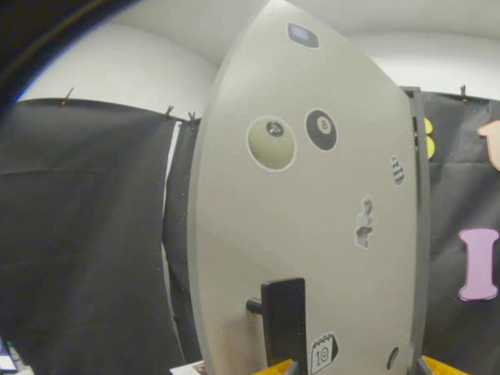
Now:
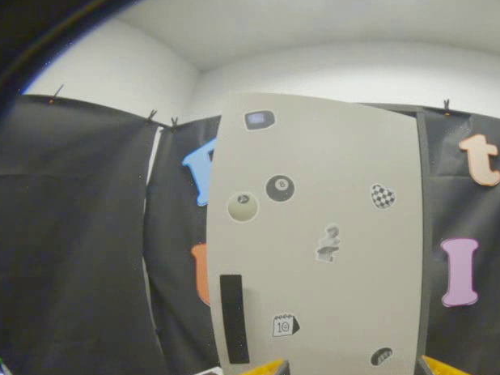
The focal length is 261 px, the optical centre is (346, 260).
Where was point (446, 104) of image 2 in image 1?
[462, 90]
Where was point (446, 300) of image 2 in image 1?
[463, 293]
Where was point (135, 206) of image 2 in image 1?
[154, 197]
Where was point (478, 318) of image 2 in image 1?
[497, 315]
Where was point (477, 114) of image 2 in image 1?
[496, 100]
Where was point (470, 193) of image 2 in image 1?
[490, 181]
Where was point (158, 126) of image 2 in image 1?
[176, 121]
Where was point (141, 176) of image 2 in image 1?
[160, 168]
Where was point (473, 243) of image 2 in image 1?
[494, 233]
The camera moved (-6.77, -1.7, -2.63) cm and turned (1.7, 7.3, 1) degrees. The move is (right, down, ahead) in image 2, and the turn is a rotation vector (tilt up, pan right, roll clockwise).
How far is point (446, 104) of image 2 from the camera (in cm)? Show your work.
Same point in image 1: (462, 90)
Lens distortion: too large to triangulate
Depth by eye ≈ 93.3 cm
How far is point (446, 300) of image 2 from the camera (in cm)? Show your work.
Same point in image 1: (463, 293)
Lens distortion: too large to triangulate
Depth by eye ≈ 95.6 cm
